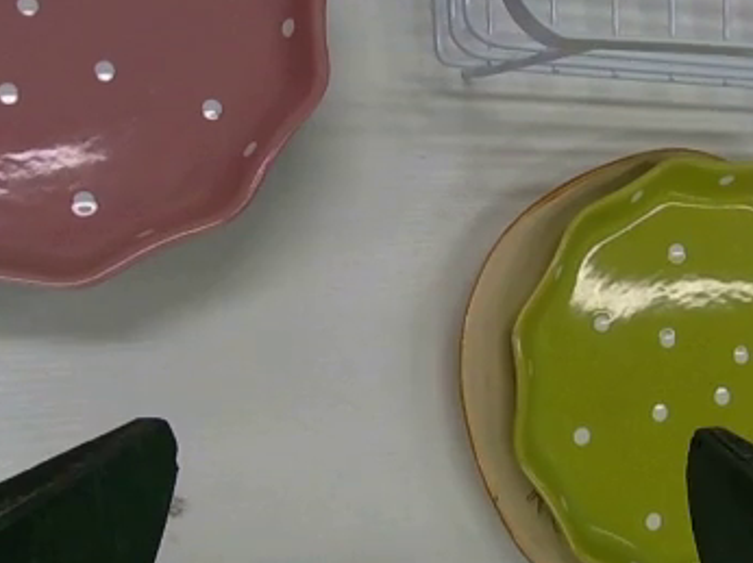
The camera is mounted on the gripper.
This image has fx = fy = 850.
fingertip proximity the pink bowl near (46, 20) or the lime green bowl near (710, 296) = pink bowl
